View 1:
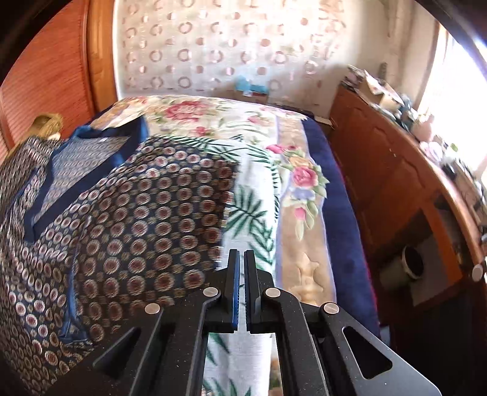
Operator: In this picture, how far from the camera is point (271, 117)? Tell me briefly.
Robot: Roughly 1.040 m from the viewpoint.
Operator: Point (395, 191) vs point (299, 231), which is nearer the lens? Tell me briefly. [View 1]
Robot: Point (299, 231) is nearer the lens.
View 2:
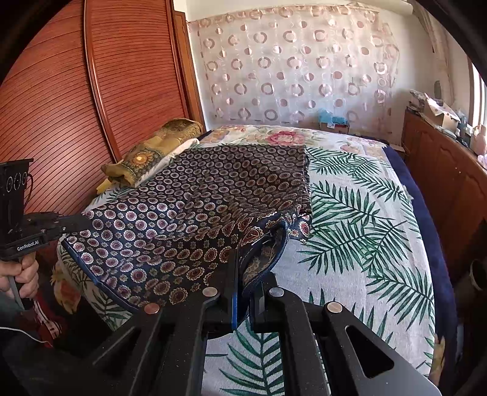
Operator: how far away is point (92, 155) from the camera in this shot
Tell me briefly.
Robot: Its depth is about 0.729 m.
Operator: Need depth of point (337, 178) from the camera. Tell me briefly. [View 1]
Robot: 0.723 m from the camera.
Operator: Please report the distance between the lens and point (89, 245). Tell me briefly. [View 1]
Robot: I'd say 0.138 m.
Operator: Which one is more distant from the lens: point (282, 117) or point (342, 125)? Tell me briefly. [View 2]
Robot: Point (282, 117) is the more distant one.
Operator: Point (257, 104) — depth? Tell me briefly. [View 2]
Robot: It's about 1.922 m away.
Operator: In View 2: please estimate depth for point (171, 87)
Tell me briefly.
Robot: The camera is 1.086 m from point (171, 87).
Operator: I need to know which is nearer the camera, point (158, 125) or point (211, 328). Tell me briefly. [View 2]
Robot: Pretty sure it's point (211, 328).
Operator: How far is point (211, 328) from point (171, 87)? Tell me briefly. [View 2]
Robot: About 1.442 m apart.
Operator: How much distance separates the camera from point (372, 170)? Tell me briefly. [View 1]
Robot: 1.035 m from the camera.
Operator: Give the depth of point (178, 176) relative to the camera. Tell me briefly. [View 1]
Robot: Its depth is about 0.217 m.
